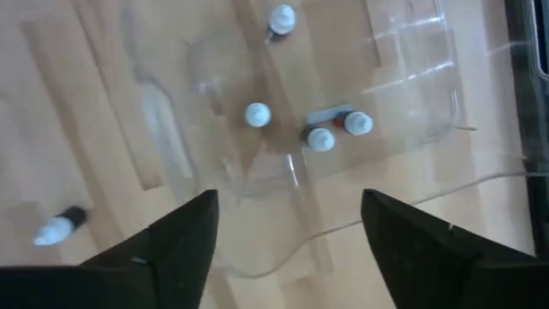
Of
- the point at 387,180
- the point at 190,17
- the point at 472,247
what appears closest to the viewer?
the point at 472,247

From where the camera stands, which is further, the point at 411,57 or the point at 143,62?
the point at 411,57

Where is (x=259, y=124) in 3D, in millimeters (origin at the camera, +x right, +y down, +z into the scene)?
(-11, -22, 212)

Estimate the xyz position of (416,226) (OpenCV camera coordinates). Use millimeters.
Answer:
(36, 18, 74)

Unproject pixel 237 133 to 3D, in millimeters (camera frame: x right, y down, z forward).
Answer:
(-32, -18, 255)

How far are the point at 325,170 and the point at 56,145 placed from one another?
0.759 ft

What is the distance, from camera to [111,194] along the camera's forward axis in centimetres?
25.0

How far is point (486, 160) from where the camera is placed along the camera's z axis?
29.0 centimetres

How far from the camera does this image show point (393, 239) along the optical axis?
3.37 inches

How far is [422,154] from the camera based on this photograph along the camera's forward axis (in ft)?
0.918

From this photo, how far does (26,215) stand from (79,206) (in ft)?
0.145

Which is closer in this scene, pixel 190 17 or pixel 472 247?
pixel 472 247

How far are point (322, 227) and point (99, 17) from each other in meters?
0.262

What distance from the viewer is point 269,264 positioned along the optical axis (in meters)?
0.278

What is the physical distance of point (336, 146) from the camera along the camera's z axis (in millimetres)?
268

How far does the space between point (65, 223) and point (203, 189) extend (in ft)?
0.354

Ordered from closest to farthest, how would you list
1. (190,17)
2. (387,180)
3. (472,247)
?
(472,247), (190,17), (387,180)

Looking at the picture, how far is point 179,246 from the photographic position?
0.228 feet

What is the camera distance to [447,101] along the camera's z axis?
27.4 cm

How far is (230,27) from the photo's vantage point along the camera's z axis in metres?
0.240

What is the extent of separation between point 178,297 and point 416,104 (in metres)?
0.266

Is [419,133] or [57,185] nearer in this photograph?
[57,185]

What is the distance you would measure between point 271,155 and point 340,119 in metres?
0.070
